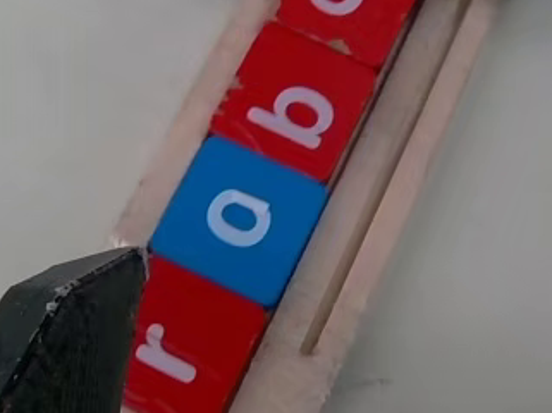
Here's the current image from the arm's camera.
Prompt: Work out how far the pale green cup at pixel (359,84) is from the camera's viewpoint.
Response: This image doesn't seem to have a pale green cup in it.

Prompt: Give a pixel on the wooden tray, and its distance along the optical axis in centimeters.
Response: (374,258), 16 cm

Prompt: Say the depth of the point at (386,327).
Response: About 16 cm.

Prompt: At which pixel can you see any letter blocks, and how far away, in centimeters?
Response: (293,97), 16 cm

